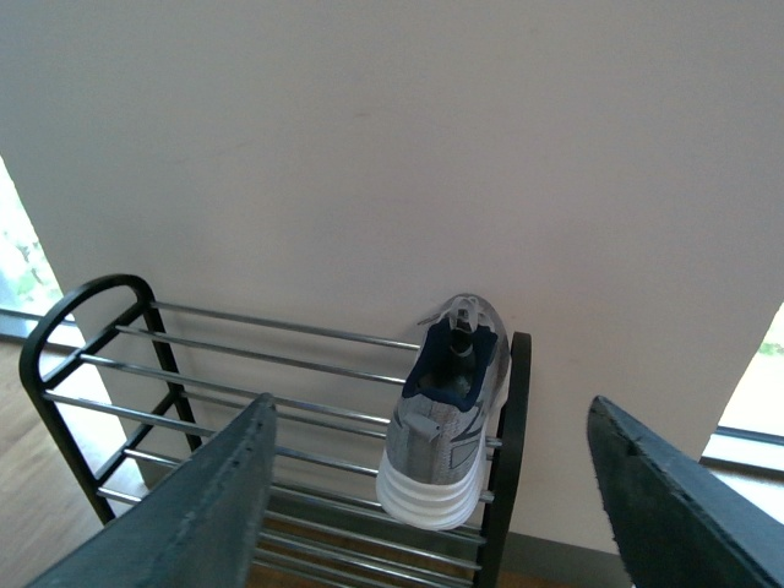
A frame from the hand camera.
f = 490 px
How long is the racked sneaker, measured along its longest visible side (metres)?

0.207 m

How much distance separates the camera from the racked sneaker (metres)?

0.337 m

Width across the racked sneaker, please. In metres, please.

0.070 m

